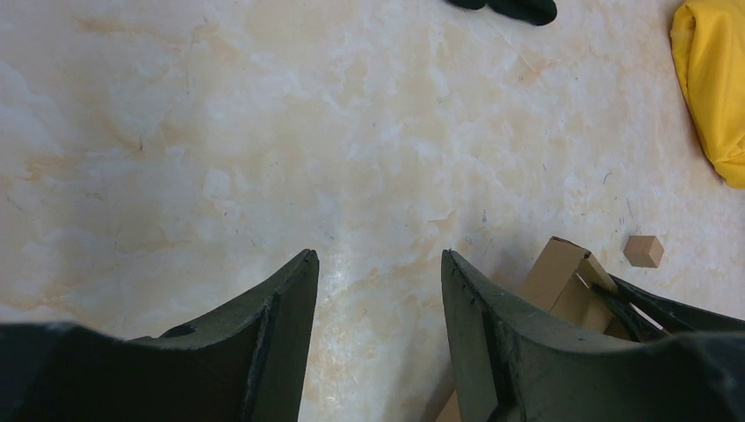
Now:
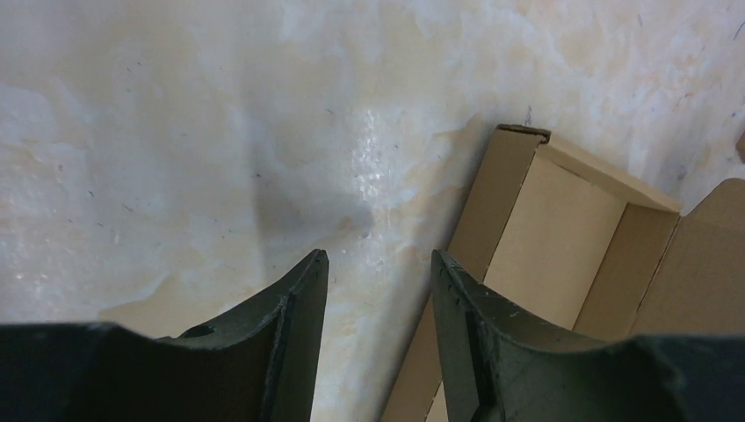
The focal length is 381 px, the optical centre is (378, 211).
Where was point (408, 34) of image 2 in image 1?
[414, 162]
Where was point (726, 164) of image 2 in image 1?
[621, 265]
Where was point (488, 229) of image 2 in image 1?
hidden
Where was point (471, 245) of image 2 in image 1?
hidden
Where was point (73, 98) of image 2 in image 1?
[241, 177]
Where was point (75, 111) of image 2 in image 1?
[240, 184]
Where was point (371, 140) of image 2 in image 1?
[392, 220]
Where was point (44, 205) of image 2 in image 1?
[210, 235]
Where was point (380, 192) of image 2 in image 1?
[396, 255]
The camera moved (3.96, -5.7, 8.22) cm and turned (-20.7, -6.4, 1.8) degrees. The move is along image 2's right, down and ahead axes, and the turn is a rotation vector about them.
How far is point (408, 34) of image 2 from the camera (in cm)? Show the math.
Match in image 1: (414, 162)
Lens distortion: small
Corrected for the turn = (414, 162) rotated by (20.7, 6.4, -1.8) degrees = (461, 3)
Shift in x = 461 − 408 = 53 px
Pixels from centre = 461 − 378 = 83 px
Depth = (focal length × move right − pixels from centre × move ahead) ÷ shift = (381 × 3.96 − 83 × 8.22) ÷ 53 = (1508.76 − 682.26) ÷ 53 = 826.5 ÷ 53 = 15.6 cm
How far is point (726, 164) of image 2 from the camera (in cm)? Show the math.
Match in image 1: (621, 265)
Lens distortion: small
Corrected for the turn = (621, 265) rotated by (20.7, 6.4, -1.8) degrees = (691, 115)
Shift in y = 115 − 164 = -49 px
Pixels from centre = 115 − 211 = -96 px
Depth = (focal length × move down − pixels from centre × move ahead) ÷ shift = (381 × (-5.7) − (-96) × 8.22) ÷ (-49) = (-2171.7 − (-789.12)) ÷ (-49) = -1382.58 ÷ (-49) = 28.2 cm
